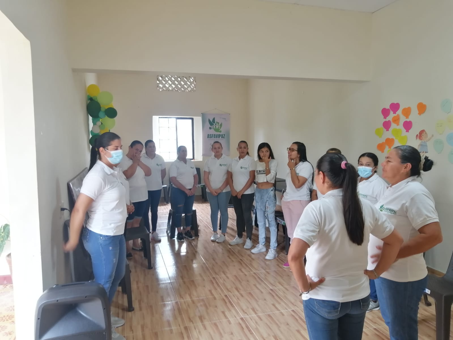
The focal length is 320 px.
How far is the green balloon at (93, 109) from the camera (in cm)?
414.1
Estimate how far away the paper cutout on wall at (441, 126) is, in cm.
319.5
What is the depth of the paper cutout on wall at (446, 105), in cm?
312.3
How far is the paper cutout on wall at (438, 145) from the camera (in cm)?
322.1
